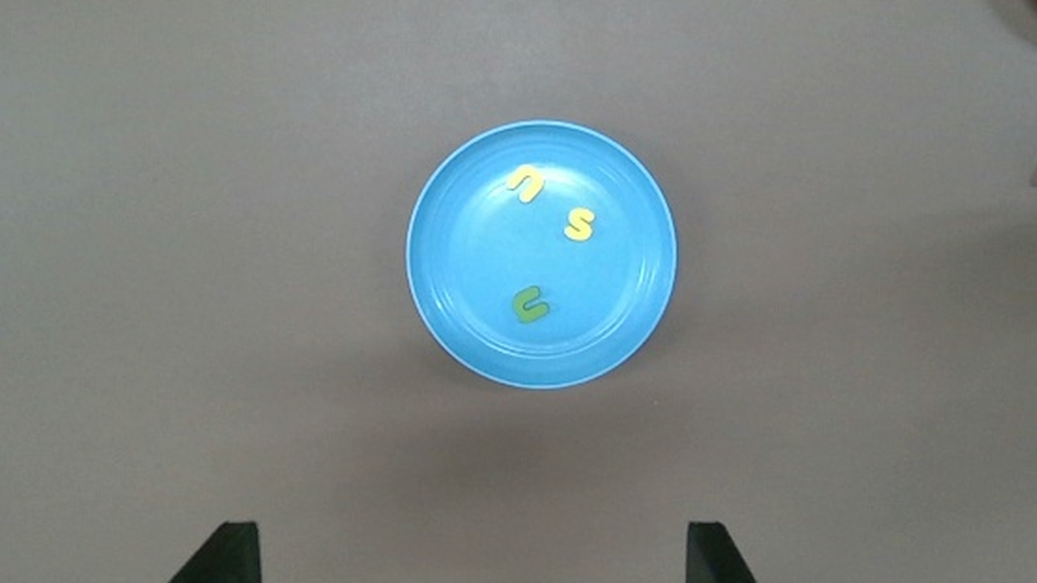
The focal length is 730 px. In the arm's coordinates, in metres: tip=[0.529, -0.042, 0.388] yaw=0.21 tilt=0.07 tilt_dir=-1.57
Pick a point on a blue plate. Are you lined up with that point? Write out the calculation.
Blue plate: pixel (542, 241)
Where the gripper would land: (514, 268)
Error right in the image ≈ 0.022 m
Error up in the image ≈ 0.020 m
Image right, in the arm's axes = (cos(yaw), sin(yaw)) = (cos(0.21), sin(0.21)) = (0.978, 0.208)
Image up, in the arm's axes = (-sin(yaw), cos(yaw)) = (-0.208, 0.978)
Move = error right · image right + error up · image up = 0.022 · (0.978, 0.208) + 0.020 · (-0.208, 0.978) = (0.017, 0.024) m
New position = tip + move = (0.529, -0.042) + (0.017, 0.024) = (0.546, -0.018) m
Distance to move = √(0.017² + 0.024²) = 0.029 m
Lined up (within 0.02 m)? 0.029 ≥ 0.02, so no
